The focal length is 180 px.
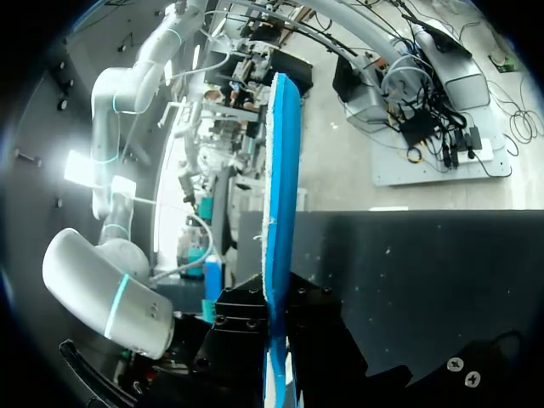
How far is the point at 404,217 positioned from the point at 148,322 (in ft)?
1.000

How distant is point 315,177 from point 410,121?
0.984 meters

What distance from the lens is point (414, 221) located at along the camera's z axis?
14.2 cm

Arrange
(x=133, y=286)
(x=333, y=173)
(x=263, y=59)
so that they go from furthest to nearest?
(x=263, y=59) > (x=333, y=173) > (x=133, y=286)

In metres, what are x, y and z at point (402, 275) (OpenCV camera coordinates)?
(0.129, 0.069, 0.143)

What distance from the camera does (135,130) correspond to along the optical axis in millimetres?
3042

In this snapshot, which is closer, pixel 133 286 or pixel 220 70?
pixel 133 286

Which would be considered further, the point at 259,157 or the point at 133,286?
the point at 259,157

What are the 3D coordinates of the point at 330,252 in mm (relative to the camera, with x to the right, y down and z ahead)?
(78, 63, 253)

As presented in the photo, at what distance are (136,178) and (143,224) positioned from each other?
1.370m

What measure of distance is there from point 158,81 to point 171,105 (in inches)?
70.12

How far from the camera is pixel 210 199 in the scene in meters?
2.712

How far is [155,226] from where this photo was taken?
4394 mm

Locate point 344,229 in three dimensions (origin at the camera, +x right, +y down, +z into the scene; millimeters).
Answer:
(92, 28, 233)

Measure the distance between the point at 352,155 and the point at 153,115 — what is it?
5.092 m

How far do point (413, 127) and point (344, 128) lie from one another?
26.38 inches

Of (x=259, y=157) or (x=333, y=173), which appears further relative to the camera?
(x=259, y=157)

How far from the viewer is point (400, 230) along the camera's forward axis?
155 mm

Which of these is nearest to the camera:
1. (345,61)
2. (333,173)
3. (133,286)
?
(133,286)

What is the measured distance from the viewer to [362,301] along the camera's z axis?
0.182m

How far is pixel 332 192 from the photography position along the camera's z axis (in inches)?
51.84

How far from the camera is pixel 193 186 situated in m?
1.514

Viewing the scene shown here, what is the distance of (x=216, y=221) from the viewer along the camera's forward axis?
1.783 metres
